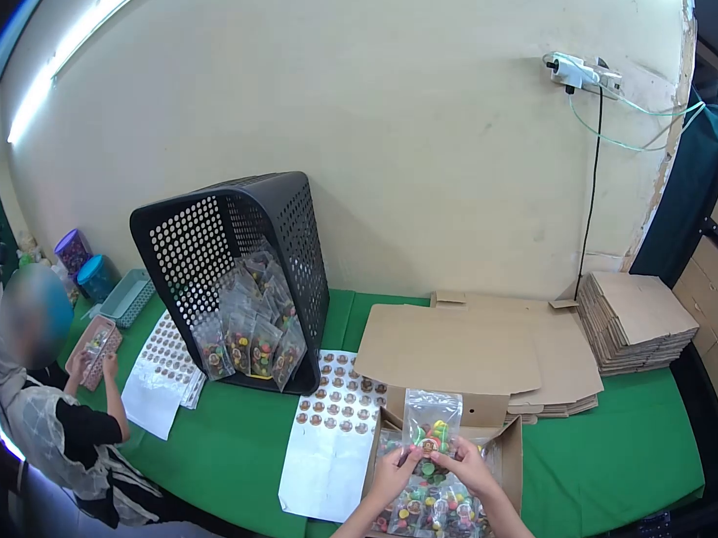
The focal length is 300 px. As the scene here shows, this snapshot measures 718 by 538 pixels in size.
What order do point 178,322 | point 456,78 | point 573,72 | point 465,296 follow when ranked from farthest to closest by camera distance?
point 465,296 → point 178,322 → point 456,78 → point 573,72

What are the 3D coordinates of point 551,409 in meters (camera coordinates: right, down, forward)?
(0.491, 0.372, 0.597)

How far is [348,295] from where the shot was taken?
1041 millimetres

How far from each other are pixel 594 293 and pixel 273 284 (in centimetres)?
104.9

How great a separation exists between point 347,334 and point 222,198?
59.3cm

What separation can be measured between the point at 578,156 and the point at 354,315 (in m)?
0.831

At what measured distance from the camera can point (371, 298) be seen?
106.0 centimetres

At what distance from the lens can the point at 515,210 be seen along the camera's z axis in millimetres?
740

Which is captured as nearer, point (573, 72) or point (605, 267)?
point (573, 72)

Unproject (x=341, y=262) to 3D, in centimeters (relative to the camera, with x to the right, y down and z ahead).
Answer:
(-6.0, -2.3, 101.1)

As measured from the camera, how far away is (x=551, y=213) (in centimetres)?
71.4

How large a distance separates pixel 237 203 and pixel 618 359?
1.283 metres

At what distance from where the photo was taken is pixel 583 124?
501mm

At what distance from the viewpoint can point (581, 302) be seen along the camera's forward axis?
32.30 inches

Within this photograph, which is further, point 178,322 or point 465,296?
point 465,296

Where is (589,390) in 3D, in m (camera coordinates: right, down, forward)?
(0.608, 0.330, 0.576)

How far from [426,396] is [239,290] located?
648 mm

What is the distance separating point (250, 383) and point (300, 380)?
0.577ft

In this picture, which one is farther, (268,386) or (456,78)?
(268,386)

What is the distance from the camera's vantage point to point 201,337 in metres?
0.823

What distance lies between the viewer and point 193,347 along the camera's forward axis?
0.788m

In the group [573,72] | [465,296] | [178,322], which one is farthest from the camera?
[465,296]

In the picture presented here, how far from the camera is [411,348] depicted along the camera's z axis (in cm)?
77.1
